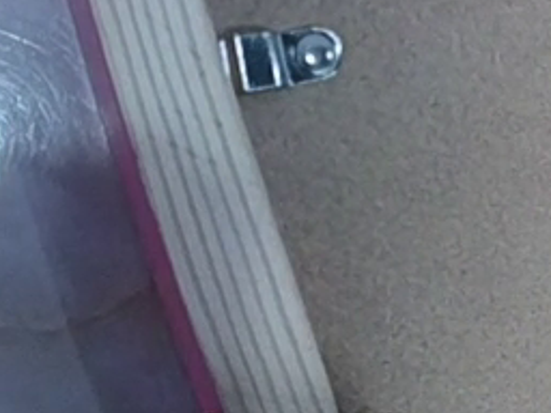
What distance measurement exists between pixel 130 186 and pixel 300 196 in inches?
1.01

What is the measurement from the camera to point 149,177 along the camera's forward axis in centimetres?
9.5

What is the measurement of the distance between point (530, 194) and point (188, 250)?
59 millimetres

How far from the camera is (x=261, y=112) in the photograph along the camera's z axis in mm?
110

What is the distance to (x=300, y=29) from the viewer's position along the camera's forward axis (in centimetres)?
11.1

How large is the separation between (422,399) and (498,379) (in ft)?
0.04

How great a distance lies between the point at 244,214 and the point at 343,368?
3.1 centimetres

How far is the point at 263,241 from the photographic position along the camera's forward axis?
0.10m

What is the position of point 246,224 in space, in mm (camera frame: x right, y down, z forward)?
(-4, 2, 98)

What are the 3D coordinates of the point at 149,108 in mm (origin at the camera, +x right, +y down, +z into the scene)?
(-16, -12, 95)

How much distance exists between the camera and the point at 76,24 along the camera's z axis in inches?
4.08

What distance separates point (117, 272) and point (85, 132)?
0.067 ft

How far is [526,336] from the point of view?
0.395 feet

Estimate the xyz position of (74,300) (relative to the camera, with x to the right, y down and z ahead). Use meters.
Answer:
(-0.028, 0.014, 0.104)

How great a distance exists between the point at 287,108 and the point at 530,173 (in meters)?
0.04

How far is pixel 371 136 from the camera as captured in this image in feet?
0.38

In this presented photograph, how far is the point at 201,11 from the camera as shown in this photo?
0.10 meters

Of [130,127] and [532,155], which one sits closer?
[130,127]

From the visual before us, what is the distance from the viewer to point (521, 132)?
12.1 cm
